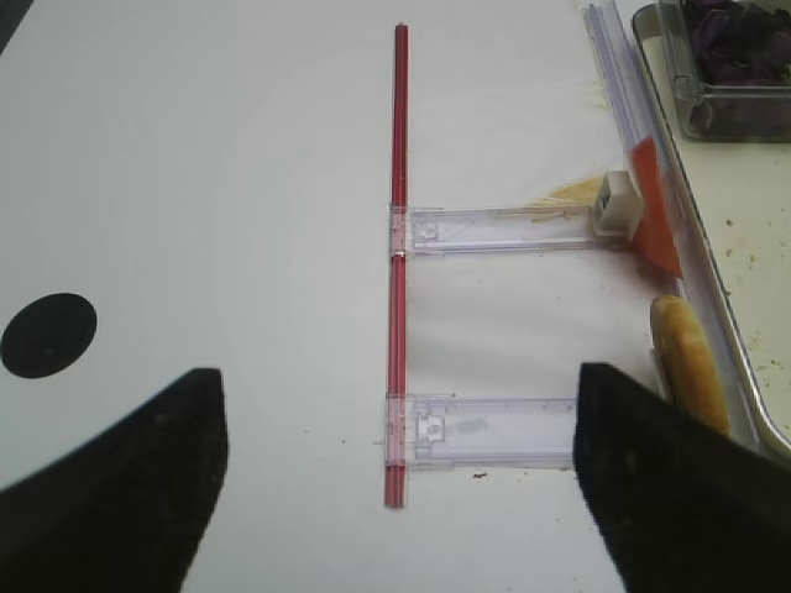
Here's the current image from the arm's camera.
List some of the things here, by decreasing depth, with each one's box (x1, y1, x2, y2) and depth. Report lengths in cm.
clear plastic strip: [583, 0, 667, 175]; 46.5 cm
clear plastic container: [656, 0, 791, 142]; 41.2 cm
clear plastic strip: [392, 206, 627, 256]; 41.1 cm
black round disc: [0, 293, 96, 378]; 39.0 cm
metal tray: [632, 5, 791, 460]; 36.5 cm
orange plastic piece: [632, 137, 682, 278]; 35.2 cm
clear plastic strip: [387, 395, 577, 468]; 33.6 cm
red rod: [384, 23, 408, 508]; 32.4 cm
yellow bread roll: [650, 295, 730, 436]; 25.8 cm

